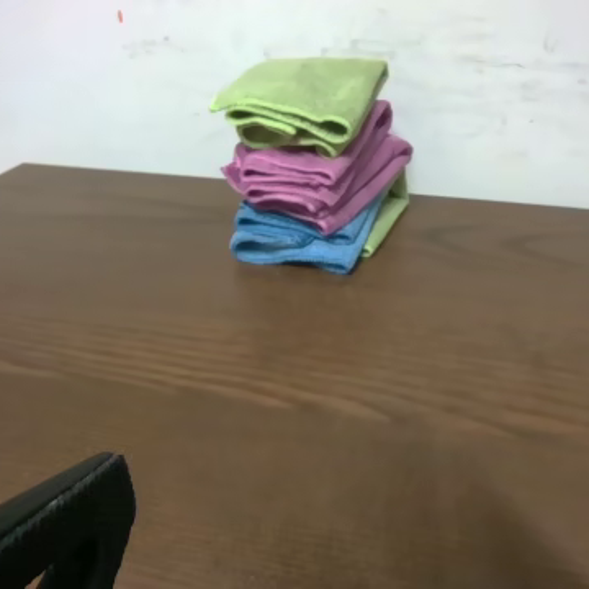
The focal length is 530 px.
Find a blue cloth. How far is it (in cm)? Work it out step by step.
Pixel: (290, 242)
Endpoints: (230, 241), (369, 233)
Apparent size = sqrt((369 - 230)^2 + (241 - 233)^2) = 139 px
Physical size: about 12.3 cm
Depth = focal length * physical size / apparent size = 530 * 12.3 / 139 = 46.9 cm
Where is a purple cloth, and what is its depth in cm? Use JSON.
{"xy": [319, 172], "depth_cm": 42.8}
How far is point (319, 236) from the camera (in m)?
0.464
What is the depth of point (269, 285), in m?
0.451
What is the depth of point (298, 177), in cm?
43.1
